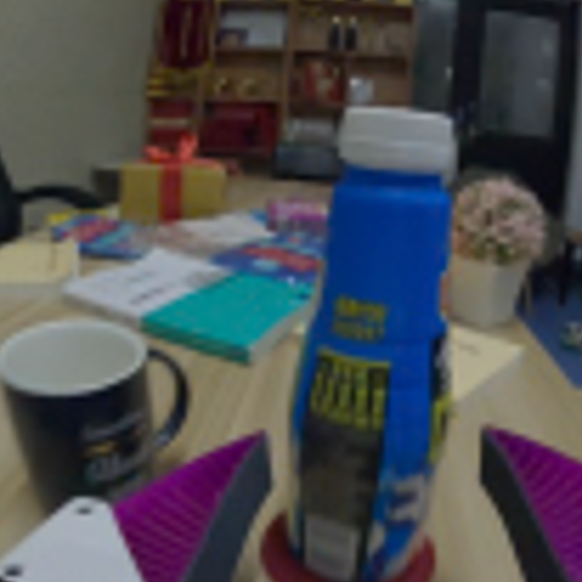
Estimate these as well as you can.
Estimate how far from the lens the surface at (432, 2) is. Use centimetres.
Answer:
~320 centimetres
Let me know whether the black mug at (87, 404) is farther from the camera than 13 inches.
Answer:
no
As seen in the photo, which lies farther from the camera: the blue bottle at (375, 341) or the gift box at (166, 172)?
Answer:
the gift box
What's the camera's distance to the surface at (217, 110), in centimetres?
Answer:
~366 centimetres
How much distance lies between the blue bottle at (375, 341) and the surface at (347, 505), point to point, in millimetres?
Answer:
~55 millimetres
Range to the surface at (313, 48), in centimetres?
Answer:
~336 centimetres
